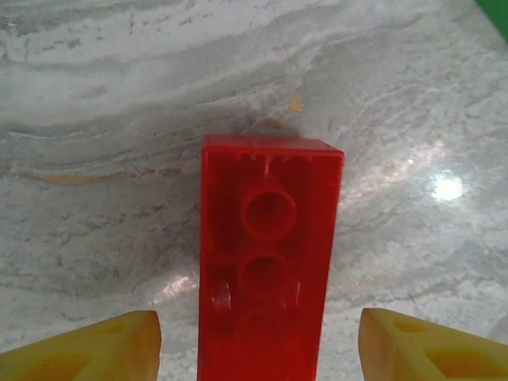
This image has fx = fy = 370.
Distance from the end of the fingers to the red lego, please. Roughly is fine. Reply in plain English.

approx 2 centimetres

